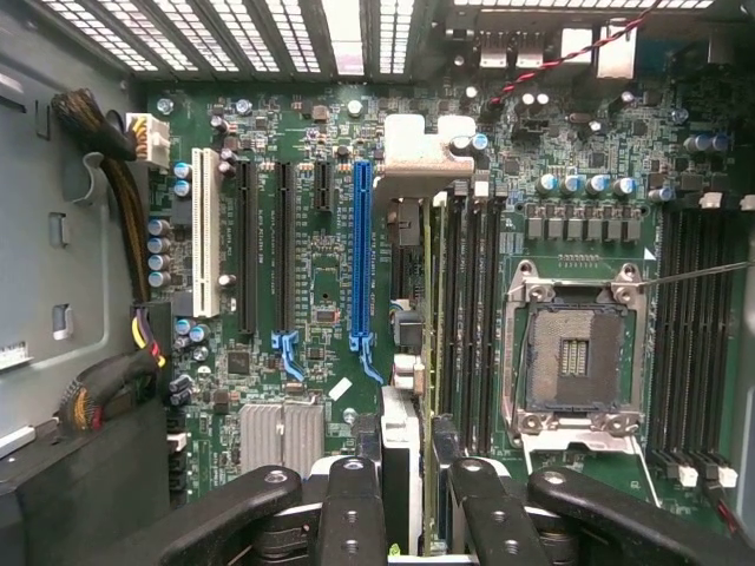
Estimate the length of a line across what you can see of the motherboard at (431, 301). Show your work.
Real size ≈ 31.7 cm
Endpoints: (155, 300), (741, 303)
Apparent size = √((741 − 155)² + (303 − 300)²) = 586 px
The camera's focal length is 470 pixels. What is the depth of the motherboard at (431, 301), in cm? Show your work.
Distance from the camera = focal length × real size / apparent size = 470 × 31.7 / 586 = 25.4 cm
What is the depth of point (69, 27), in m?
0.184
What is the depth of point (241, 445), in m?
0.252
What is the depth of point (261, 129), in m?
0.244
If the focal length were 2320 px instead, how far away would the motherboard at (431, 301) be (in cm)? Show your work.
Distance from the camera = focal length × real size / apparent size = 2320 × 31.7 / 586 = 125.5 cm
